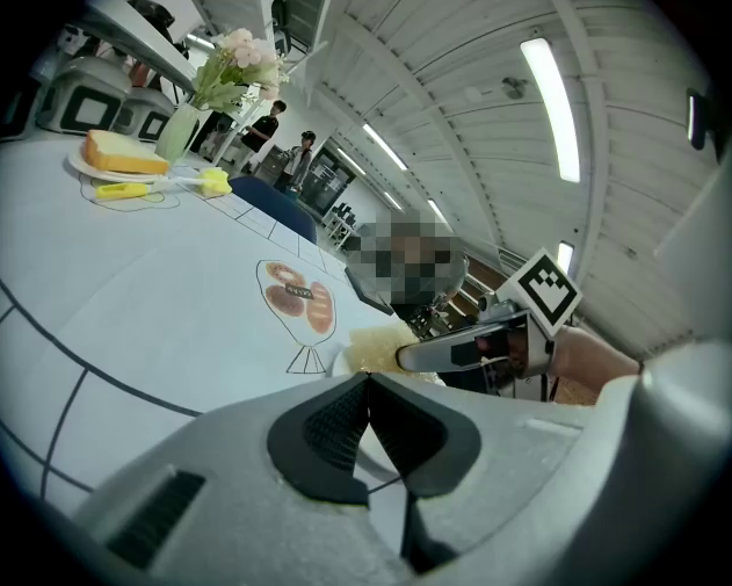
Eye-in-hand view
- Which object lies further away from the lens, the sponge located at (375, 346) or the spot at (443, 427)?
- Comparing the sponge located at (375, 346) with the spot at (443, 427), the object at greater depth is the sponge located at (375, 346).
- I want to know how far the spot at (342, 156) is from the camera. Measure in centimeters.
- From where the picture was taken, the spot at (342, 156) is about 375.8 centimeters away.
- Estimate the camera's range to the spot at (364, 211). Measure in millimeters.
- From the viewpoint of this photo, the spot at (364, 211) is 4264 millimeters away.
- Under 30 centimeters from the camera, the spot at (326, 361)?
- Yes.
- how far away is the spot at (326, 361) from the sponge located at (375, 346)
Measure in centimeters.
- Between the sponge located at (375, 346) and the spot at (326, 361), the distance is 5.3 centimeters.
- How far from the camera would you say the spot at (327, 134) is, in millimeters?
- Measured from the camera, the spot at (327, 134) is 3401 millimeters away.
